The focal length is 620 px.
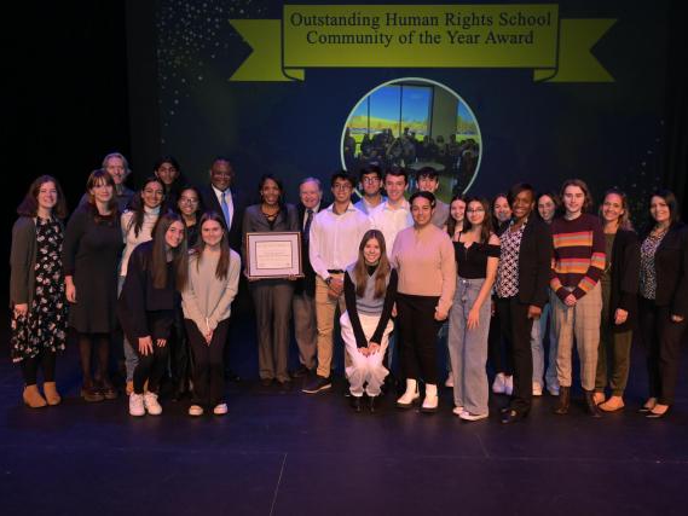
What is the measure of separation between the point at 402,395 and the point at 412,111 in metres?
3.96

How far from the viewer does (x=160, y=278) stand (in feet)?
13.5

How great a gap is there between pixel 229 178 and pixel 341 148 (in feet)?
7.95

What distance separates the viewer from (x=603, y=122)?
726 centimetres

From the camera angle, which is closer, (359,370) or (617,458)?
(617,458)

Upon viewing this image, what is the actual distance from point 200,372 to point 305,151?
3835mm

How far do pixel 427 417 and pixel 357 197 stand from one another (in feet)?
12.8

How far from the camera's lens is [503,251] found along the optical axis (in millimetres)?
4255

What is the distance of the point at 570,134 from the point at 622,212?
10.8 ft

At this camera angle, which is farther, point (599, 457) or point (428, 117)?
point (428, 117)

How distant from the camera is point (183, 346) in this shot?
4601 millimetres

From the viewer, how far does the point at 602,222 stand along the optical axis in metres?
4.41

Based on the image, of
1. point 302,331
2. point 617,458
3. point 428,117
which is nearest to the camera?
point 617,458

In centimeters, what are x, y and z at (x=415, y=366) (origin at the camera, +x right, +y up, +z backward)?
(51, -79, -450)

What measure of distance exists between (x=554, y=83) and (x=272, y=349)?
462 cm

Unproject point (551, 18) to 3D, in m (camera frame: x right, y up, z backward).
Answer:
(2.37, 2.73, -7.11)

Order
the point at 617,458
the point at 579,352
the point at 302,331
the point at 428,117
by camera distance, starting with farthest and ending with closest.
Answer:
the point at 428,117
the point at 302,331
the point at 579,352
the point at 617,458

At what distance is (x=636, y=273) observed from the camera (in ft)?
13.7

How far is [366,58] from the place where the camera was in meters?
7.25

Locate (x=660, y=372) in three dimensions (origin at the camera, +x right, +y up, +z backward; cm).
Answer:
(219, -79, -430)

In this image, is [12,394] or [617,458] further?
[12,394]

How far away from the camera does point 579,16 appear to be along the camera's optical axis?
23.3 feet

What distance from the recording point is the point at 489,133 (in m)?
7.36
